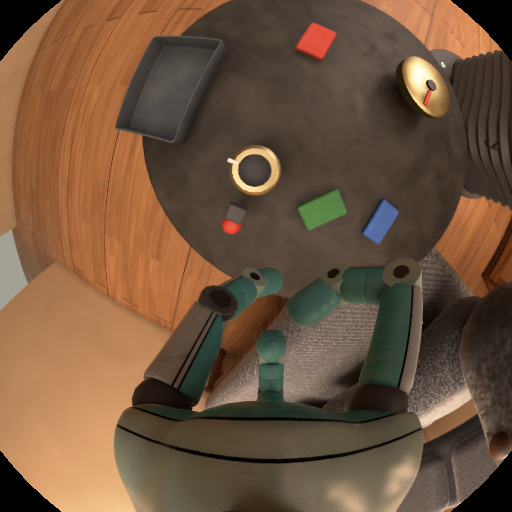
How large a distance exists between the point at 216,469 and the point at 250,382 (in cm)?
62.8

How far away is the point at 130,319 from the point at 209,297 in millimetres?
1316

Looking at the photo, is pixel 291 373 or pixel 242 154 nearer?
pixel 242 154

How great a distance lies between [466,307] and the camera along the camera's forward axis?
185mm

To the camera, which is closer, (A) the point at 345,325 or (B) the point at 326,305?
(B) the point at 326,305

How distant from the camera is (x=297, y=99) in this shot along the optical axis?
182 millimetres

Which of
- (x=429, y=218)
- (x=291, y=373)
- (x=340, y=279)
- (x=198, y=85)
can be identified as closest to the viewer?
(x=340, y=279)

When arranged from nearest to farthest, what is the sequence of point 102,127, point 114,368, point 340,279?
point 340,279, point 102,127, point 114,368

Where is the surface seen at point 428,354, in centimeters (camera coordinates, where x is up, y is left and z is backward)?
(-17.7, -31.0, -21.7)

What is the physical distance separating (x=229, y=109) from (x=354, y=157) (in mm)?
173

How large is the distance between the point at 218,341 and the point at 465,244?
138.3 centimetres

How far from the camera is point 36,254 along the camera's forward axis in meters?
1.02

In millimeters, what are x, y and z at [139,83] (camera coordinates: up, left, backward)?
(242, 164, -158)

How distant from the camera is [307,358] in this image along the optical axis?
1.392ft

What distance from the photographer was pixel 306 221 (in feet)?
0.82

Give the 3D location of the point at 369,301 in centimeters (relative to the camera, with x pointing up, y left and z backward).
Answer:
(-2.0, -4.9, -7.2)

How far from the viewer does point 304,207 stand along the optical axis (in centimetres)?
24.0

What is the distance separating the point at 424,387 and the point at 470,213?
42.11 inches

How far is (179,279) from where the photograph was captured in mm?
913

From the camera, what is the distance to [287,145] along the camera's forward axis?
0.701ft

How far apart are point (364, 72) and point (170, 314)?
50.10 inches

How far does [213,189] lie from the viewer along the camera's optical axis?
24.9 cm

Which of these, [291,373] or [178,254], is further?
[178,254]
